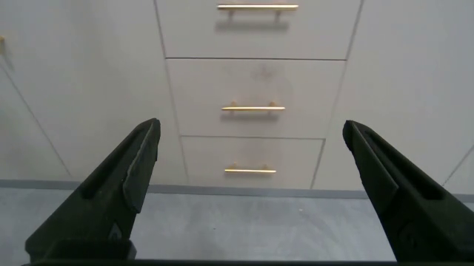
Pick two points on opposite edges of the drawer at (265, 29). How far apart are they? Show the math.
True size ≈ 40.2 cm
Edges: (161, 29), (352, 29)
Size in the image = 352 - 161 = 191 px
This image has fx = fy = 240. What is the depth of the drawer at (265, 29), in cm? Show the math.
Distance from the camera = focal length * true size / size in the image = 240 * 40.2 / 191 = 50.5 cm
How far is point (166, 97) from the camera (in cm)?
61.7
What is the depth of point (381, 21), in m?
0.50
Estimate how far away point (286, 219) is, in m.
0.79
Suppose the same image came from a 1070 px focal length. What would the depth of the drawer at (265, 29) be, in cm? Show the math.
Distance from the camera = focal length * true size / size in the image = 1070 * 40.2 / 191 = 225.2 cm
